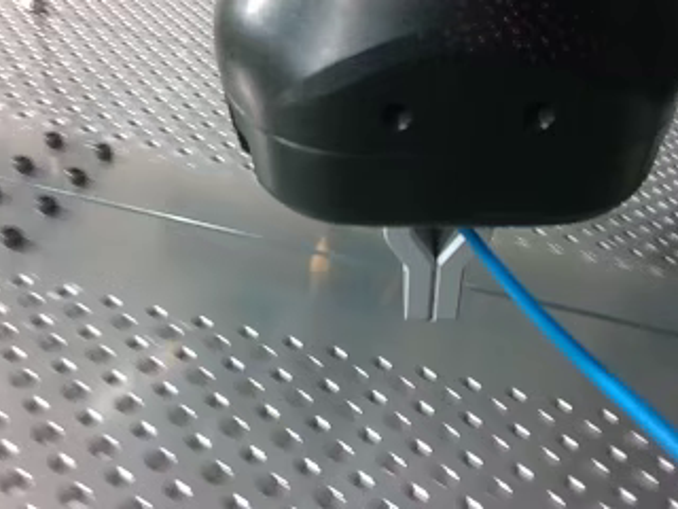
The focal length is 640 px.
Prompt: camera to the spot at pixel [643, 278] distance pls
Response: Approximately 36.0 cm.

Prompt: How far off is the spot at pixel [98, 117] from whoever took this picture?
Response: Approximately 42.2 cm.

Prompt: Depth to the spot at pixel [162, 49], please.
Response: Approximately 52.4 cm.

Prompt: What's the camera depth reading for the spot at pixel [37, 166]?
Response: Approximately 36.7 cm.

Prompt: Tell me how far it is between the spot at pixel [37, 166] and the spot at pixel [98, 117].
Response: Approximately 6.8 cm.

Prompt: Range to the spot at pixel [530, 420]?
Response: Approximately 26.3 cm.

